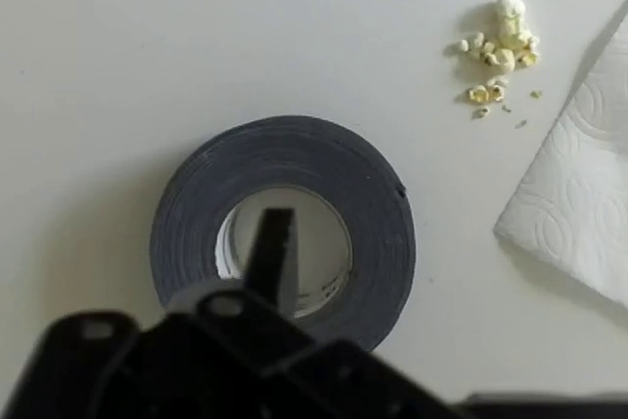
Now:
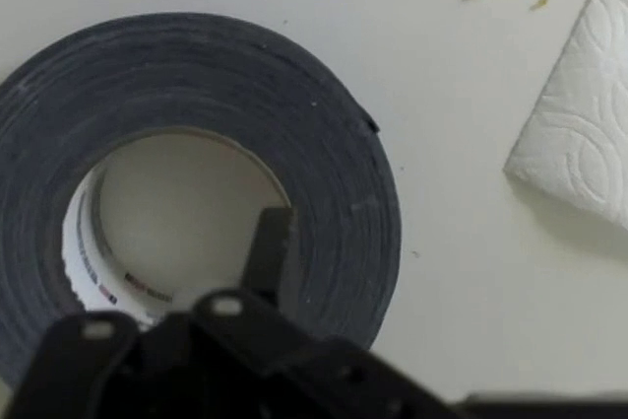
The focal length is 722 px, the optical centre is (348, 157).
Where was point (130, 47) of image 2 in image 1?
[266, 137]
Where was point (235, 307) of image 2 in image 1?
on the gripper
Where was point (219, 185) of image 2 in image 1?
[309, 224]
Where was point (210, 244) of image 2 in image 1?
[299, 261]
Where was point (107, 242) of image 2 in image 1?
[236, 253]
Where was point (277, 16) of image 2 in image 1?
[353, 121]
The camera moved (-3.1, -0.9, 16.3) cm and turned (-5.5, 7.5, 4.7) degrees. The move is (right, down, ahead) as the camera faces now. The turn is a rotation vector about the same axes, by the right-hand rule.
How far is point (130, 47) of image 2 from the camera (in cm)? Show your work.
Same point in image 1: (266, 137)
Lens distortion: small
Without the rotation = (266, 137) rotated by (5.5, -7.5, -4.7) degrees = (163, 77)
Shift in x = 163 - 130 = 33 px
Pixels from centre = 163 - 348 = -185 px
Depth = (focal length * move right - pixels from centre * move ahead) / shift = (722 * (-3.1) - (-185) * 16.3) / 33 = (-2238.2 - (-3015.5)) / 33 = 777.3 / 33 = 23.6 cm
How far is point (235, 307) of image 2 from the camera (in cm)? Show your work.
Same point in image 1: it moves with the camera, so can't triangulate
Estimated depth ≈ 11.4 cm
